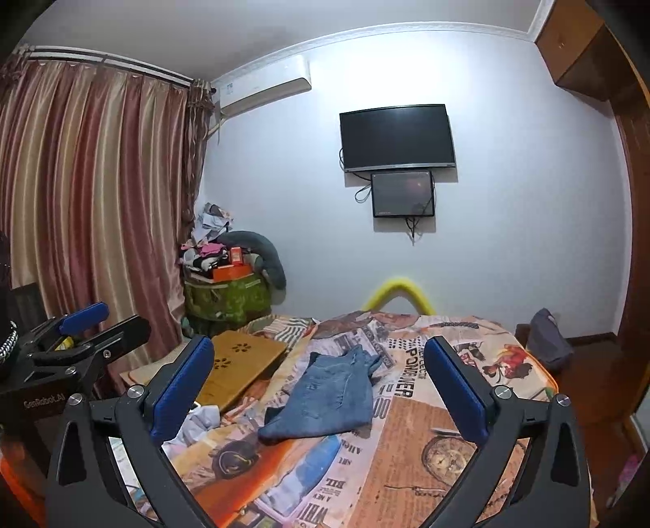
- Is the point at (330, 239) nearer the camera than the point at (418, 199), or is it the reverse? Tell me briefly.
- The point at (418, 199), I think.
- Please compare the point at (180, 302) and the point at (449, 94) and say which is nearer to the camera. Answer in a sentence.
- The closer one is the point at (449, 94).
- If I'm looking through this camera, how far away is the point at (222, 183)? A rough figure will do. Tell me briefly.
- Estimated at 2.1 m.
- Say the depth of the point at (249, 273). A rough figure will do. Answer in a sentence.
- I'd estimate 1.8 m.
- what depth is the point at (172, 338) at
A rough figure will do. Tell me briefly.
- 1.6 m.
